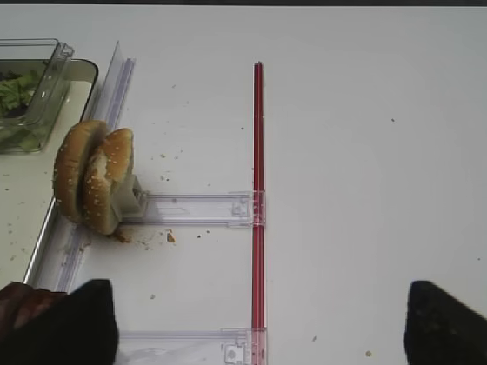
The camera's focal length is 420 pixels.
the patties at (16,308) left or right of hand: Left
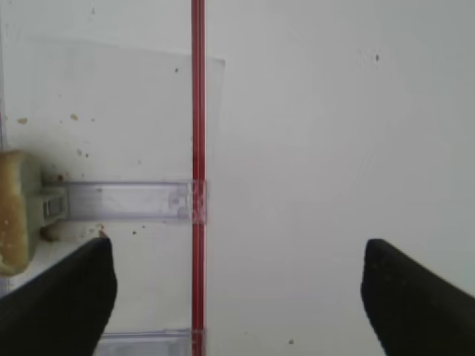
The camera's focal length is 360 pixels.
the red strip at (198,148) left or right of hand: Left
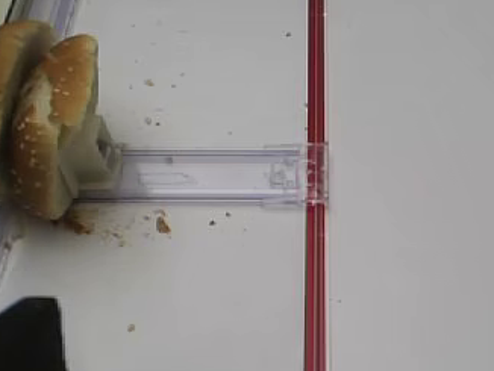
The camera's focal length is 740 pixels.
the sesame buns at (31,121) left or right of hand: Left
